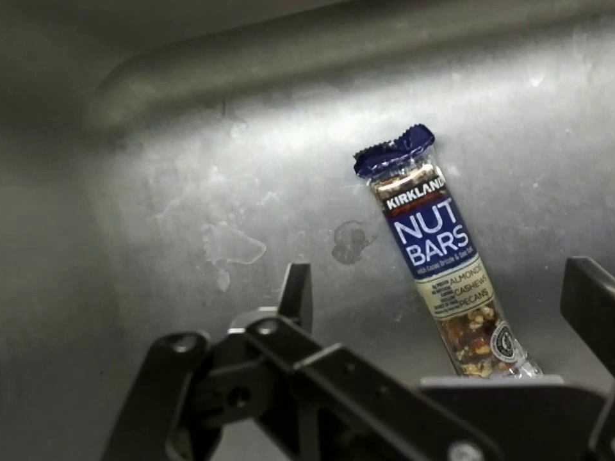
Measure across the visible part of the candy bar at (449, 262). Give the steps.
Physical size: about 3.5 cm
Endpoints: (413, 279), (476, 250)
Apparent size = sqrt((476 - 413)^2 + (279 - 250)^2) = 69 px
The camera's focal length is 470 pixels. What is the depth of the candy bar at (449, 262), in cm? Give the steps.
Distance = focal length * physical size / apparent size = 470 * 3.5 / 69 = 23.8 cm
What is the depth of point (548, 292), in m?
0.25
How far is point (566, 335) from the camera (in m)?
0.25
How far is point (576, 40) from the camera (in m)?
0.23
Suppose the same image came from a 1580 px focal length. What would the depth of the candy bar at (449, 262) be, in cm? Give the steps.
Distance = focal length * physical size / apparent size = 1580 * 3.5 / 69 = 80.1 cm
